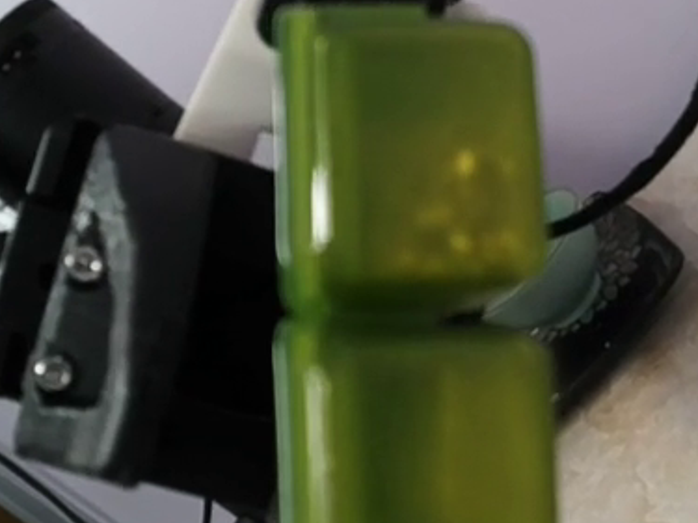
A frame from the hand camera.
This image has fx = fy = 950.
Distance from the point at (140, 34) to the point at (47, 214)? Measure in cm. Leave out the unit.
58
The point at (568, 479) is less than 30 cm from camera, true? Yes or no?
No
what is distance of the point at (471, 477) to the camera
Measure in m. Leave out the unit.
0.08
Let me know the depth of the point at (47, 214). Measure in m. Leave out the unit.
0.20
